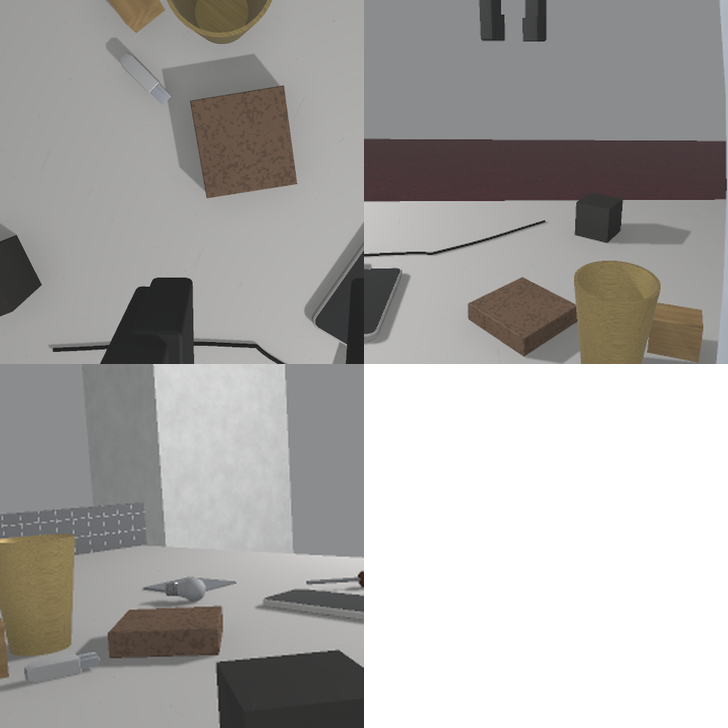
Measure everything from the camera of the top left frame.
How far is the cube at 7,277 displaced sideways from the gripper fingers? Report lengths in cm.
left: 20.5
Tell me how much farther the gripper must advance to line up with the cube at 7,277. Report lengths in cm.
25.0
